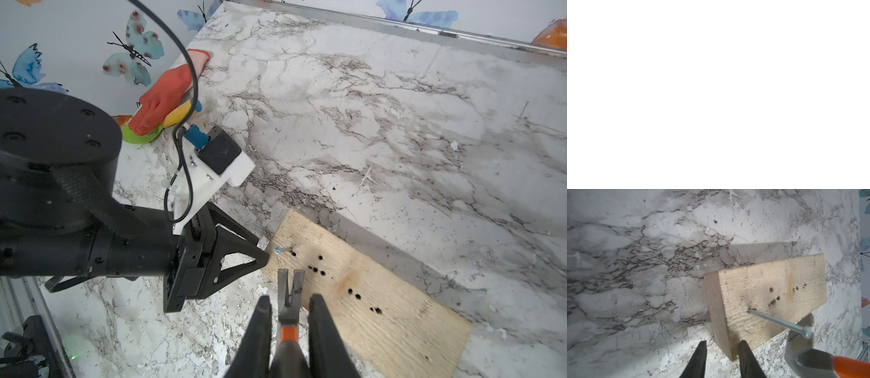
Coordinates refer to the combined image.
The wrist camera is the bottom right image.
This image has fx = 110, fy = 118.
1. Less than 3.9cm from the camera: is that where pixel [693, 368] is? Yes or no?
no
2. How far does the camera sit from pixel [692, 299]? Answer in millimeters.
116mm
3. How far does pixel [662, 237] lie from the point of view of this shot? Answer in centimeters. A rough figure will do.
10cm
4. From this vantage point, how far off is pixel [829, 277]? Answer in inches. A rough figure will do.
11in
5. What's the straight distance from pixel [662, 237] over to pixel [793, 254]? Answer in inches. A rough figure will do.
9in
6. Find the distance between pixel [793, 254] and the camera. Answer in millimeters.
200mm
